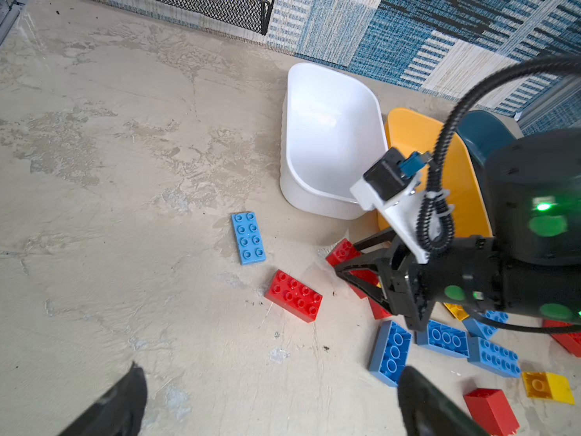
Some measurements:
Q1. If every pixel's x is replaced by image width minus x, does the red block seen at column 290, row 295 then sit to the right or left of the blue brick seen at column 395, row 338? Answer in JSON.
A1. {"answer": "right"}

Q2. From the camera's view, a person staring at the red block seen at column 290, row 295 hears 'look at the blue brick seen at column 395, row 338'. Which way do they turn, left or right? Answer in JSON.
A2. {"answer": "right"}

